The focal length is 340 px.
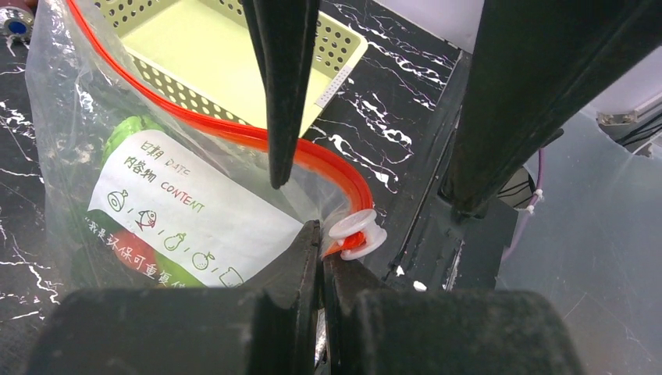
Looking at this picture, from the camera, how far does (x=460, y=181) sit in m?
0.107

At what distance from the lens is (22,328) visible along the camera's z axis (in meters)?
0.274

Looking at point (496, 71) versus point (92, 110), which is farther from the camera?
point (92, 110)

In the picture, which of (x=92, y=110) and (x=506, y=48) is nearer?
(x=506, y=48)

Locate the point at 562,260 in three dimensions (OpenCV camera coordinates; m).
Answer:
(0.322, 0.095, 0.453)

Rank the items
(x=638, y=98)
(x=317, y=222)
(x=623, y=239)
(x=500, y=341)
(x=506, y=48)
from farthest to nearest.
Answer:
(x=638, y=98)
(x=623, y=239)
(x=317, y=222)
(x=506, y=48)
(x=500, y=341)

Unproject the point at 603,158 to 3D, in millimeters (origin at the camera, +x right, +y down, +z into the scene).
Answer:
(487, -56, 582)

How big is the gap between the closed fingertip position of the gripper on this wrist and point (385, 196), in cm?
28.9

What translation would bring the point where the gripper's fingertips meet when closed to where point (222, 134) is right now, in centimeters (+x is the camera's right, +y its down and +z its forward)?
(-4.3, -4.3, 0.1)

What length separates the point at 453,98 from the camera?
55.5 centimetres

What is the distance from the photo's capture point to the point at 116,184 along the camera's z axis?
0.516 feet

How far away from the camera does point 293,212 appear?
0.149 metres

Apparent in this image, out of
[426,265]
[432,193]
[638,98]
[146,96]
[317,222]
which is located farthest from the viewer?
[638,98]

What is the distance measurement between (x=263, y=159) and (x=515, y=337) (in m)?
0.128

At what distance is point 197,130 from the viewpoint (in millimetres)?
157

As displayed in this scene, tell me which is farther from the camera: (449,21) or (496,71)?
(449,21)

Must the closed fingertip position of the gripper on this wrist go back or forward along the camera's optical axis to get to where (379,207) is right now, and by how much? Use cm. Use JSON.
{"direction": "forward", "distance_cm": 26.8}

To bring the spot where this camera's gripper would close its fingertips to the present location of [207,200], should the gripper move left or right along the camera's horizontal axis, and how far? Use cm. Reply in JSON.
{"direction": "left", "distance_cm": 5.0}

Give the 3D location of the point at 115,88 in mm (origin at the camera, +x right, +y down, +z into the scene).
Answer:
(-106, -52, 169)

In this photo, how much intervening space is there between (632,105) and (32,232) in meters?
0.905

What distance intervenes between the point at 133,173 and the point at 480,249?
1.318ft

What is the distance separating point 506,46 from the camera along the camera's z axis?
84 millimetres

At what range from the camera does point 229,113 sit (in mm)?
332

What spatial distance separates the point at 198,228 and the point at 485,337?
138 millimetres

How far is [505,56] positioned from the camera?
0.085 metres

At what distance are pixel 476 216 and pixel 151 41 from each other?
0.489m

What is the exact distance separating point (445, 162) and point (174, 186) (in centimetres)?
41.3
